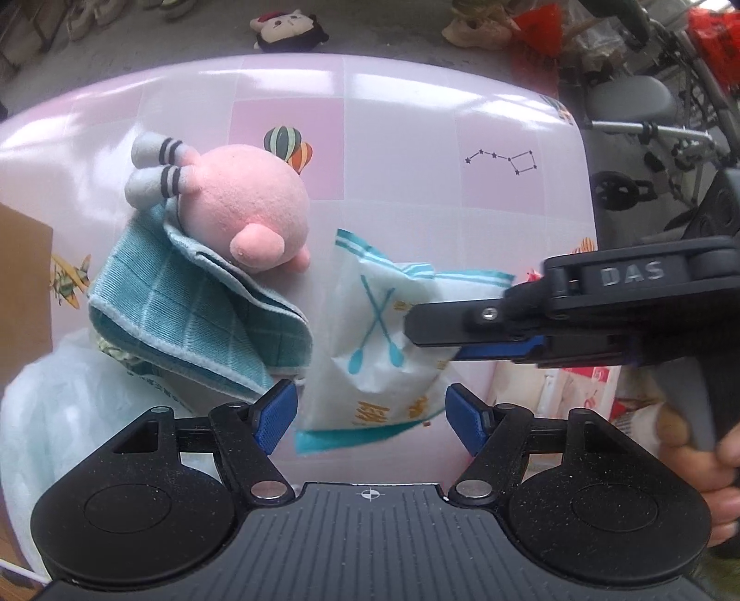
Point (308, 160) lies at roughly 250 mm from the camera.
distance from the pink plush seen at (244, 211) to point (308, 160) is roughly 115 mm
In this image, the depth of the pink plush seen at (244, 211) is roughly 158 mm.
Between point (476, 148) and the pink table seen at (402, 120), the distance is 70 mm.
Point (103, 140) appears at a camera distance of 217 mm.
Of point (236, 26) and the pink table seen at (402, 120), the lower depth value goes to the pink table seen at (402, 120).
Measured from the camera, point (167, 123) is 229 mm away.
